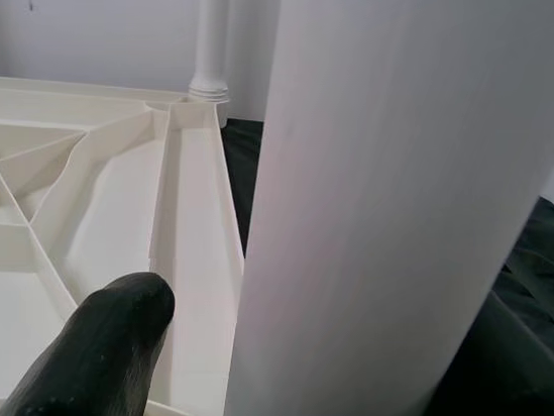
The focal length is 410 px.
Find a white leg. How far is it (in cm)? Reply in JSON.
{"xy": [411, 146], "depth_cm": 4.5}
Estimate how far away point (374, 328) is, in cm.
5.5
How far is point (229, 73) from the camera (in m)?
0.49
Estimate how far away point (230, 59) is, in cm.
48.6
